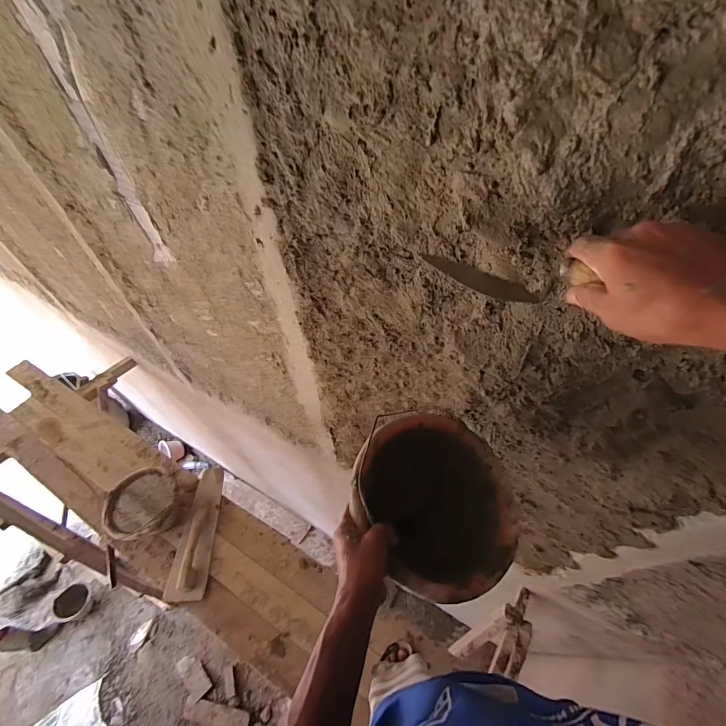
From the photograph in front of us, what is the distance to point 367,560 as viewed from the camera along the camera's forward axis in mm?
414

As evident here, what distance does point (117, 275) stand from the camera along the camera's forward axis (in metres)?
1.280

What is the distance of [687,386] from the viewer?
0.427 metres

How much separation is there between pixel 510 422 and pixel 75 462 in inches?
73.89

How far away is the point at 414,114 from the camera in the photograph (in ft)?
1.265

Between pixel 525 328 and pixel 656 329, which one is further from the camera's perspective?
pixel 525 328

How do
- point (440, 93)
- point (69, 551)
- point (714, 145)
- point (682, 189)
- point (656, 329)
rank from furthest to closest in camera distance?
point (69, 551) > point (440, 93) > point (682, 189) > point (714, 145) > point (656, 329)

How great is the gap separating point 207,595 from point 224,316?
0.986 m

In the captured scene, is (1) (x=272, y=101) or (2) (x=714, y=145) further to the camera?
(1) (x=272, y=101)

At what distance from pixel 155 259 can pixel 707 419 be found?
47.80 inches

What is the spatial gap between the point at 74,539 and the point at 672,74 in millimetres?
2945

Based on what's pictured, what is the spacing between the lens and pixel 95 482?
167.0cm

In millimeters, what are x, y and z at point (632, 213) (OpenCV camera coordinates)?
(249, -138, 335)

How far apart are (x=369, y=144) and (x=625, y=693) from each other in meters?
1.734

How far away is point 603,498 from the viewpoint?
2.205 feet

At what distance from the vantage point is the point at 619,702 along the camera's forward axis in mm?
1141

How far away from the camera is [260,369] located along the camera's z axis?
1223mm

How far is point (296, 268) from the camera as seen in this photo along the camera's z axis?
0.690 m

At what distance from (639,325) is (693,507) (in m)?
0.539

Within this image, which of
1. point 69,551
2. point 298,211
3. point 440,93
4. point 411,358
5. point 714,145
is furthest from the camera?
point 69,551

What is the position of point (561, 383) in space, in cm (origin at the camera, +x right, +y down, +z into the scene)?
(28.8, 3.0, 52.8)

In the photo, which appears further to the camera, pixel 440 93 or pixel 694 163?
pixel 440 93

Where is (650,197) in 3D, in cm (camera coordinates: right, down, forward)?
(25.2, -14.5, 31.8)
